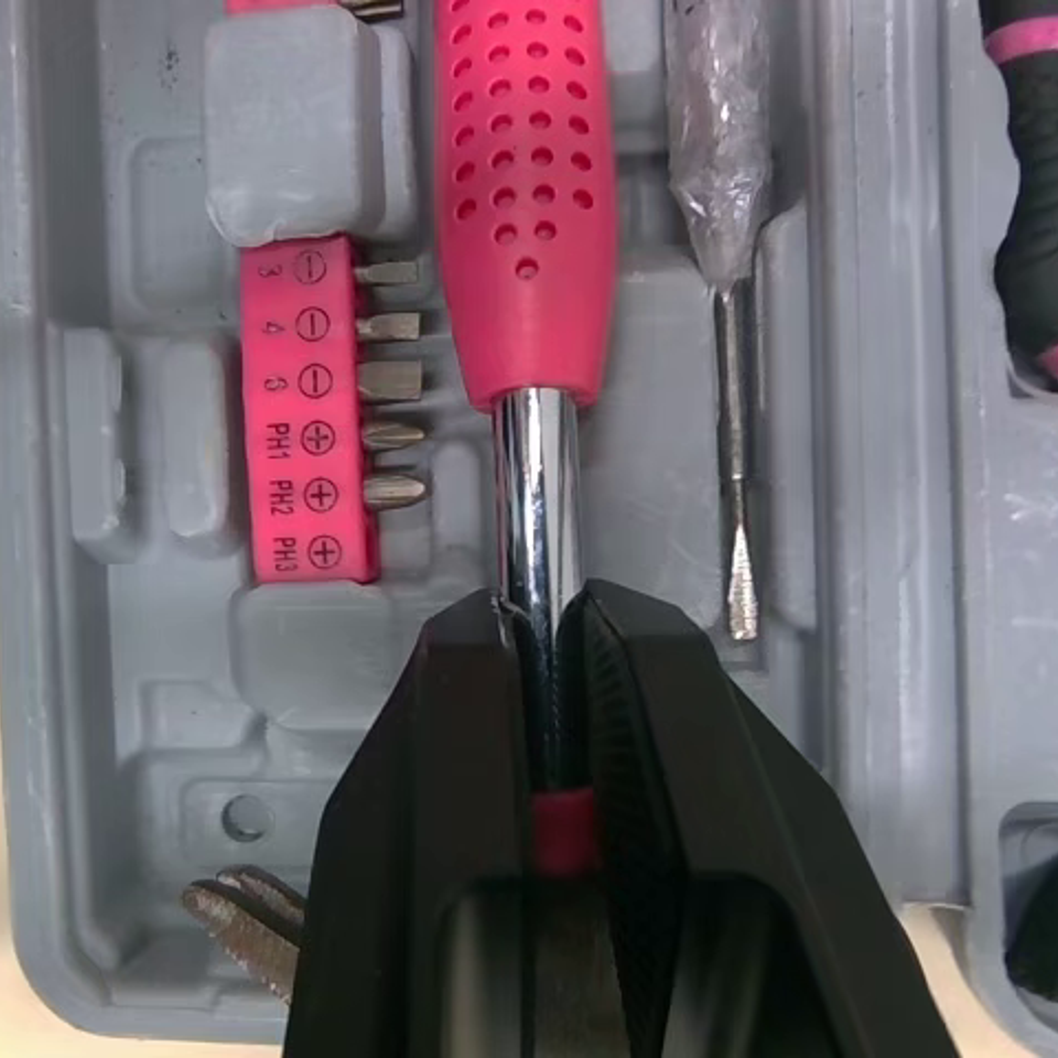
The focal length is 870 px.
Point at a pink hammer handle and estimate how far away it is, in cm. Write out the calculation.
Position in the image: (527, 210)
Opposite edges: (437, 204), (613, 204)
Apparent span = 613 - 437 = 176 px
Actual span ≈ 2.1 cm
Depth = focal length × actual span / apparent span = 870 × 2.1 / 176 = 10.4 cm
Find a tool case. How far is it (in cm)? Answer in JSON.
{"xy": [190, 704], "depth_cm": 13.4}
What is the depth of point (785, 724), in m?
0.12
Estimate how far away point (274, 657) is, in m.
0.12
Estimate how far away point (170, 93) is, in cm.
13.6
